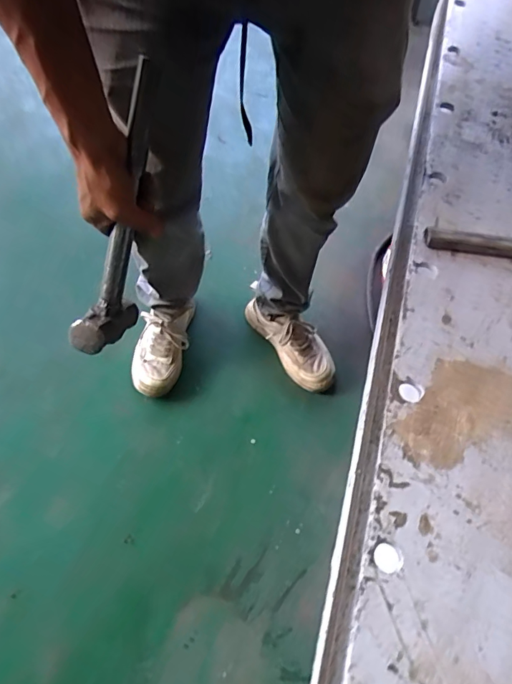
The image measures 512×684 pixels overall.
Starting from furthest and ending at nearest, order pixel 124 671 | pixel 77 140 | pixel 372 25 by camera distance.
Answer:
pixel 124 671, pixel 372 25, pixel 77 140

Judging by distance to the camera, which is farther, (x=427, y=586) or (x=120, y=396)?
(x=120, y=396)

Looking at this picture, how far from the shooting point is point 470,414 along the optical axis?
1.356ft

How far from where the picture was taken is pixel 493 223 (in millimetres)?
530

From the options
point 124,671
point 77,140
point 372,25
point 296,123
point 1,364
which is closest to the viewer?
point 77,140

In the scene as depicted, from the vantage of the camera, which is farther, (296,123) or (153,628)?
(153,628)

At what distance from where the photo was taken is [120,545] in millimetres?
843

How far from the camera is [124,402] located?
1017 mm

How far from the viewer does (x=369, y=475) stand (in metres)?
0.486

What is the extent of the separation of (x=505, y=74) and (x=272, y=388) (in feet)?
2.281

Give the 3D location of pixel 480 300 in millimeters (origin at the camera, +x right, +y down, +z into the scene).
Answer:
(239, -45, 476)

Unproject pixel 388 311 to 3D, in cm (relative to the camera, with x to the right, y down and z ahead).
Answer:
(17.2, -3.9, 58.1)

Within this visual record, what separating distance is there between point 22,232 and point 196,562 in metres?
0.973

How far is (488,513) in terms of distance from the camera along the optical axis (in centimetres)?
37.4

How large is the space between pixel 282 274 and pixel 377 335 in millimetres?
341

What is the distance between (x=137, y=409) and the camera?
1.006m

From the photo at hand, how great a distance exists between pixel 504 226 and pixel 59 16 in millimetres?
504

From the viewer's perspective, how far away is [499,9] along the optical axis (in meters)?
0.769

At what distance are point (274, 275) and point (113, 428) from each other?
0.484 metres

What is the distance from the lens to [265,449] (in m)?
0.946

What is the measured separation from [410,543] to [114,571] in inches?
25.62

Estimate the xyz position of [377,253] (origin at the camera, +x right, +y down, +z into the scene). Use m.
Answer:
(0.322, -0.234, 1.185)

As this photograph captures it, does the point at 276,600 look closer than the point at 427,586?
No
